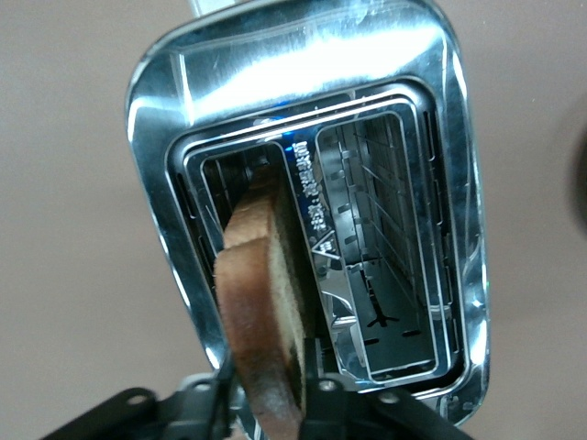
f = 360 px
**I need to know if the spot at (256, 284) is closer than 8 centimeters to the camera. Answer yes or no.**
No

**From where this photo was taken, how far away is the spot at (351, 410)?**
11.1 centimeters

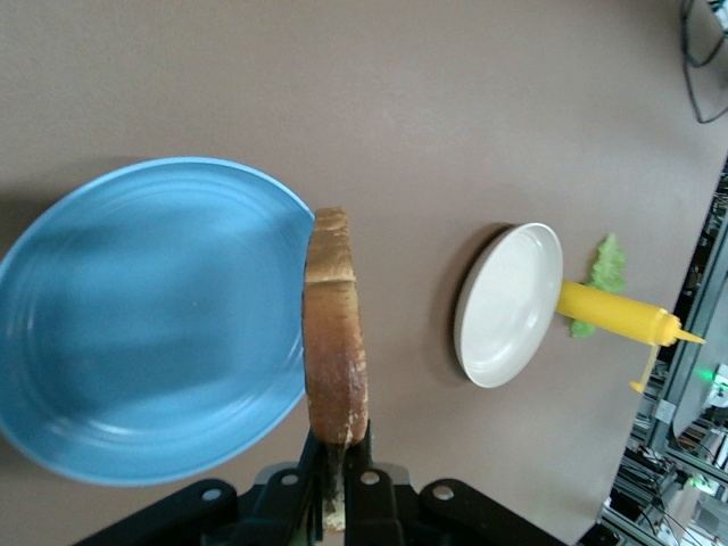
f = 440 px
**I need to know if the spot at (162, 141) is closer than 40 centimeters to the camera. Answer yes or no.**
Yes

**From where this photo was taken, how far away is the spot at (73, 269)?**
22.3 centimeters

